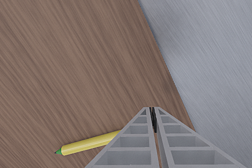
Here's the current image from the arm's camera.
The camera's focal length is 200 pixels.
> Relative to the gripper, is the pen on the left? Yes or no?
yes
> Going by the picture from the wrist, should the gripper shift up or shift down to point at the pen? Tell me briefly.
Down, as the camera sees it.
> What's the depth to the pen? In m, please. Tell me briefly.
Roughly 0.204 meters from the viewpoint.
